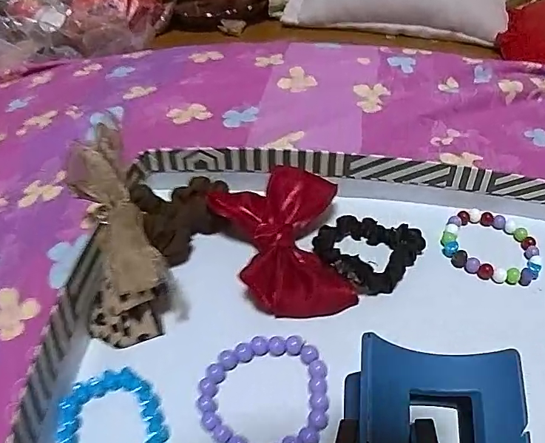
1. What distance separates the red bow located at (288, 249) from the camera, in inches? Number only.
10.3
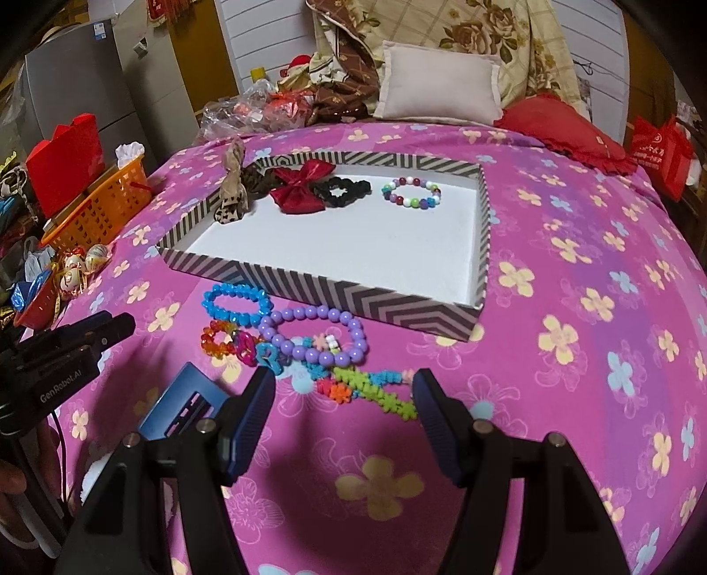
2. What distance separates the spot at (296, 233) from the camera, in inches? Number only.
11.1
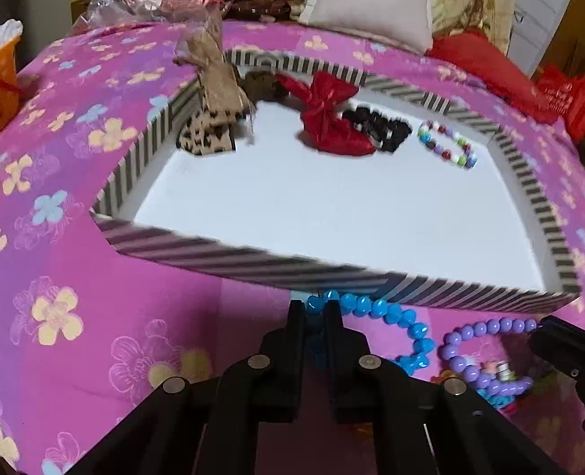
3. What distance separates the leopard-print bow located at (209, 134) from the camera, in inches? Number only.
7.3
